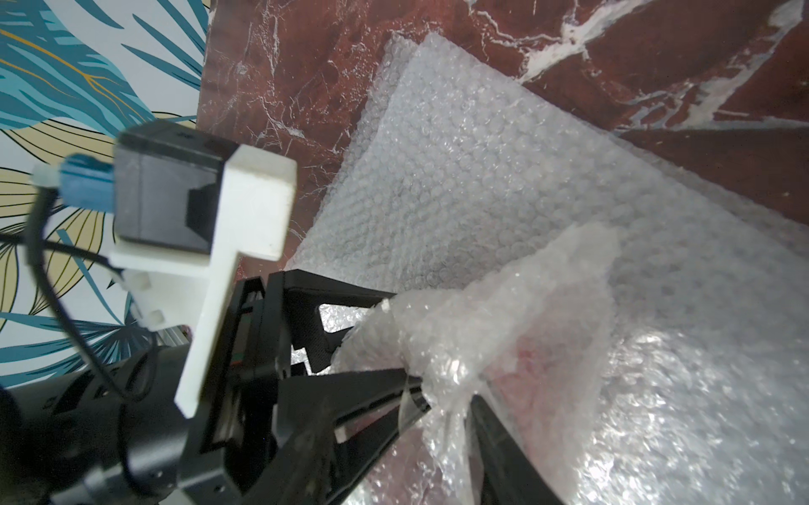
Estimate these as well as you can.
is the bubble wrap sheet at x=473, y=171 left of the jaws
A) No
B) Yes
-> A) No
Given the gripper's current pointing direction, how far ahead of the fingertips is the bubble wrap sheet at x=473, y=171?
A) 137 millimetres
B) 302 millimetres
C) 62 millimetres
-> A) 137 millimetres
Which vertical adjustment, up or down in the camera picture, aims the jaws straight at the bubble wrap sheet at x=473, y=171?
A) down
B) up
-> B) up
